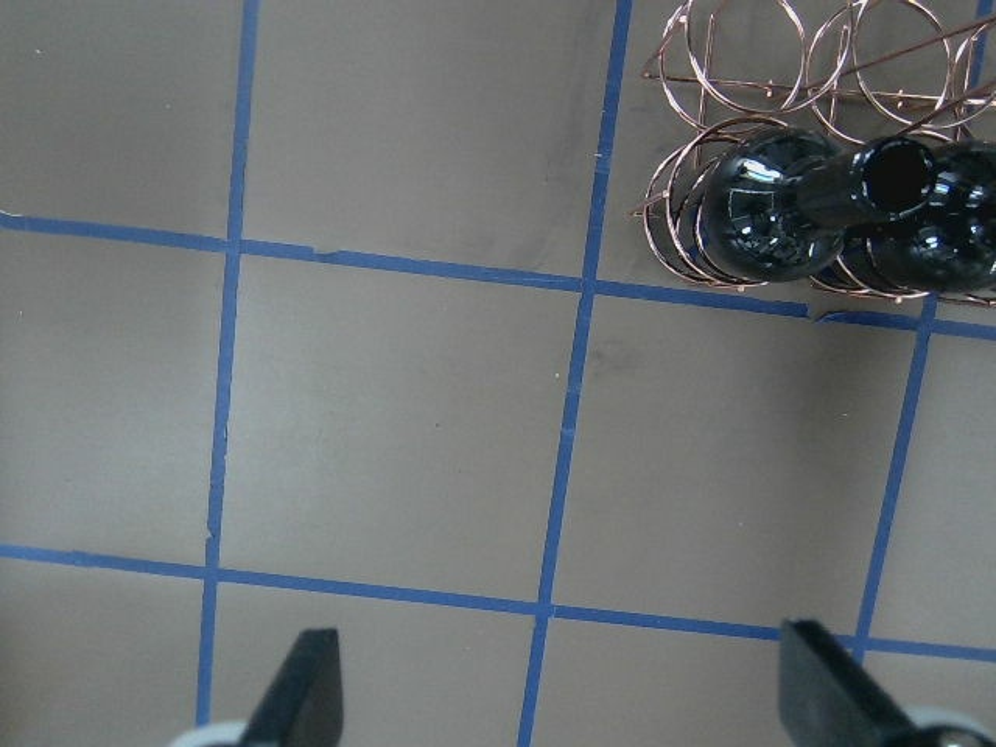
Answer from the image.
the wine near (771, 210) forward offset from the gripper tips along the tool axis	7 in
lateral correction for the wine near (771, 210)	right
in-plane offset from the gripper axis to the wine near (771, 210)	right: 4 in; up: 5 in
